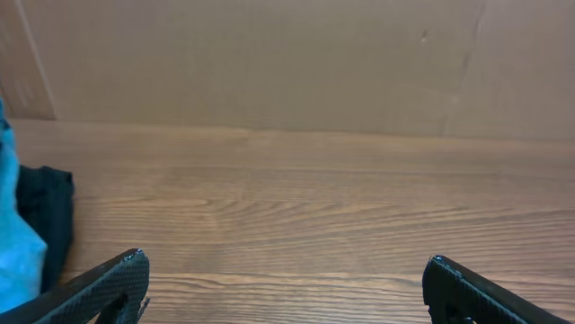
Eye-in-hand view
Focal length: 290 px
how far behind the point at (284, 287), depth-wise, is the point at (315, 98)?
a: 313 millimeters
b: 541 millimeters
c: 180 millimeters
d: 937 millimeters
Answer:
a
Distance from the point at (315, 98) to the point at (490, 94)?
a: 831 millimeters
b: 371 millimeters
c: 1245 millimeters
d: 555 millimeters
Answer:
b
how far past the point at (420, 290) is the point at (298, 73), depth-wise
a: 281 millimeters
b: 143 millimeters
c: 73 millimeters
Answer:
a
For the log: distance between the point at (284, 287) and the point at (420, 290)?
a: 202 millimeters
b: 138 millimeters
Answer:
b
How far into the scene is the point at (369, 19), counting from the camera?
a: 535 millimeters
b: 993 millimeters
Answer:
a
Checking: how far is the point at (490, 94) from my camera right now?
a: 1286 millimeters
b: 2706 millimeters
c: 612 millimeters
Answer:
c
